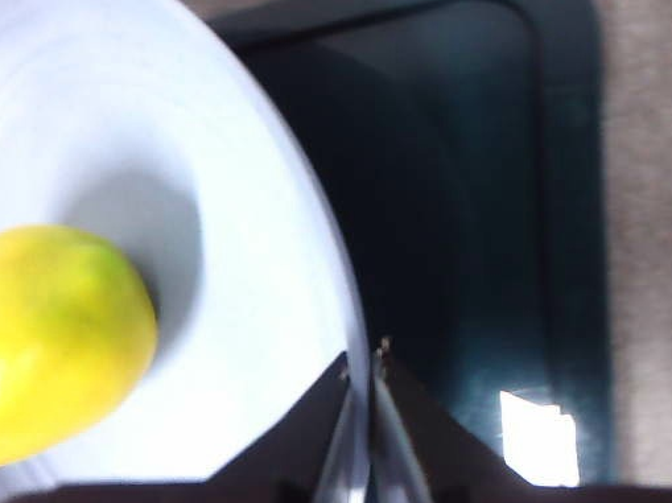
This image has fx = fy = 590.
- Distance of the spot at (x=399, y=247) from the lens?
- about 15.3cm
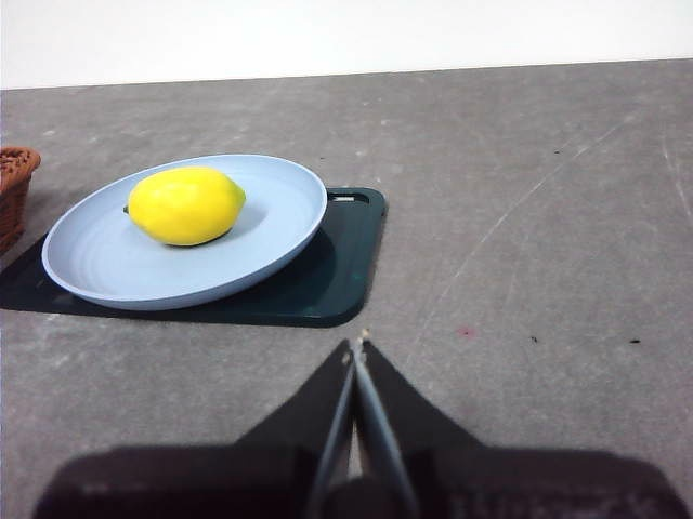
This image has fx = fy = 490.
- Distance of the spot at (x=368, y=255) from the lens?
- about 33.7cm
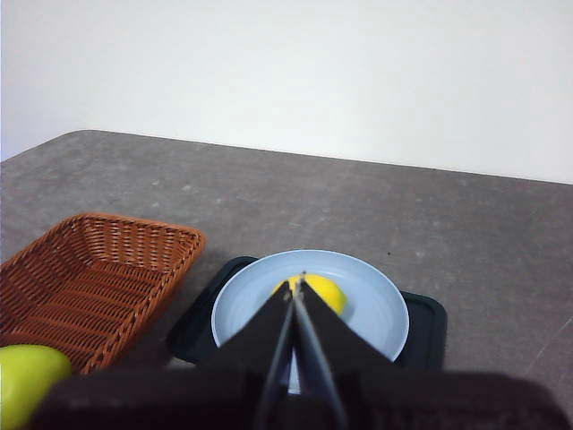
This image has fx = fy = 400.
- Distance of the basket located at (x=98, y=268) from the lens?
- about 50.8cm
